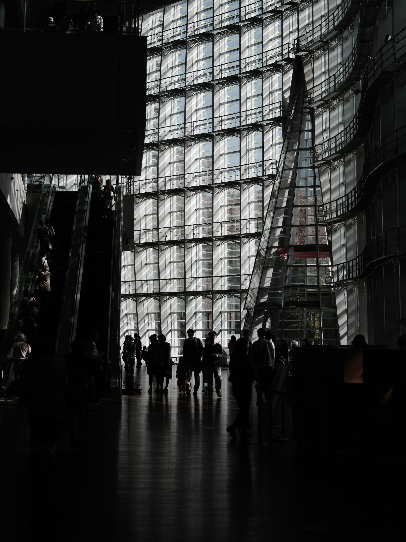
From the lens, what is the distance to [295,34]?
116 ft

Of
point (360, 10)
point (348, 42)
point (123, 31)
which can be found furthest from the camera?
point (348, 42)

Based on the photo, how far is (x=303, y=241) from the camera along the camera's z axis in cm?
2809

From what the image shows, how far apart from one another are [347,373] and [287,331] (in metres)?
22.0

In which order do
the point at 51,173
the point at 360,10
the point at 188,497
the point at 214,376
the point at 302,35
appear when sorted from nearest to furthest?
the point at 188,497 → the point at 51,173 → the point at 214,376 → the point at 360,10 → the point at 302,35

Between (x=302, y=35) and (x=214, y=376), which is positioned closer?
(x=214, y=376)

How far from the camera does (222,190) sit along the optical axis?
38188 millimetres

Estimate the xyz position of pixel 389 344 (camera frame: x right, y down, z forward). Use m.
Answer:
(5.49, 2.16, 18.22)

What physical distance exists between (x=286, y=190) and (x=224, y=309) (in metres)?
10.3

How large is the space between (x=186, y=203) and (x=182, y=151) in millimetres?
3784

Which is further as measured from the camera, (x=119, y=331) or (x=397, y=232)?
(x=397, y=232)

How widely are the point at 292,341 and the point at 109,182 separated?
1354 centimetres

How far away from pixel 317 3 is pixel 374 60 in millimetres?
15925

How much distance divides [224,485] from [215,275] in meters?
31.9

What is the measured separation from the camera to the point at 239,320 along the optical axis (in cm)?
3650

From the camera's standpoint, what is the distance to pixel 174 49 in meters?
42.0

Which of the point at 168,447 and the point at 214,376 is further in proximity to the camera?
the point at 214,376

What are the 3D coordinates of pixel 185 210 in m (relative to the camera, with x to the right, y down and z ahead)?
(-1.12, -3.86, 39.53)

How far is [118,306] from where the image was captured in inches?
604

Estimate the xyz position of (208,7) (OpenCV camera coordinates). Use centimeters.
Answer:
(35, -1718, 4047)

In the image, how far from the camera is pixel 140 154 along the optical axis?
12.4 meters

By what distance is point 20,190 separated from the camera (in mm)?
21938

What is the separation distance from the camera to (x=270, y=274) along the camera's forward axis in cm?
2788
